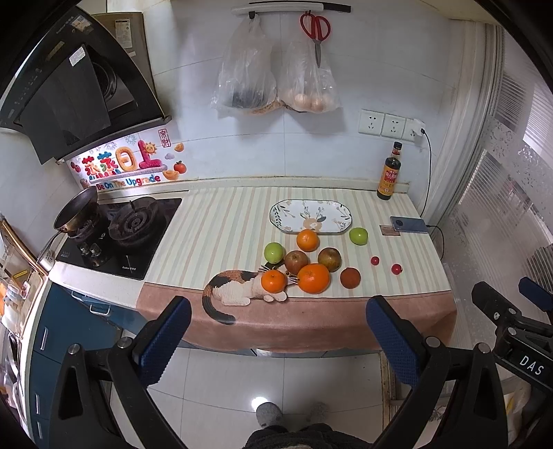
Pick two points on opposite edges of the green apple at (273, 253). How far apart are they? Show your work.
True span ≈ 6.1 cm
Opposite edges: (270, 263), (277, 242)
Apparent span = √((277 − 270)² + (263 − 242)²) = 22 px
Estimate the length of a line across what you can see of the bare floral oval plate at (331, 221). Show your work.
True span ≈ 28.6 cm
Opposite edges: (269, 216), (352, 217)
Apparent span = √((352 − 269)² + (217 − 216)²) = 83 px
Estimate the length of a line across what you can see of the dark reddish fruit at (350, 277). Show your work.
True span ≈ 5.8 cm
Opposite edges: (350, 267), (350, 289)
Apparent span = 289 − 267 = 22 px
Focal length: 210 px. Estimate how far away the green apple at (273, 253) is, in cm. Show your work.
Distance = focal length × true span / apparent span = 210 × 6.1 / 22 = 58.2 cm
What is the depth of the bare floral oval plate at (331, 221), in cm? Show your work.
Distance = focal length × true span / apparent span = 210 × 28.6 / 83 = 72.4 cm
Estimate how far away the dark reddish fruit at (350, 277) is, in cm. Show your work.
Distance = focal length × true span / apparent span = 210 × 5.8 / 22 = 55.4 cm
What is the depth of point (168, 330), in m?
0.087
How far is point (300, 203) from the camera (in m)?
0.764
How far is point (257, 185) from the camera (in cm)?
86.2
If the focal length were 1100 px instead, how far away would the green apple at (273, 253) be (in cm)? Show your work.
Distance = focal length × true span / apparent span = 1100 × 6.1 / 22 = 305.0 cm
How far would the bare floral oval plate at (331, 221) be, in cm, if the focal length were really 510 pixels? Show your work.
Distance = focal length × true span / apparent span = 510 × 28.6 / 83 = 175.7 cm
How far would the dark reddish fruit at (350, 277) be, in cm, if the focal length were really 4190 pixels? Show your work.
Distance = focal length × true span / apparent span = 4190 × 5.8 / 22 = 1104.6 cm
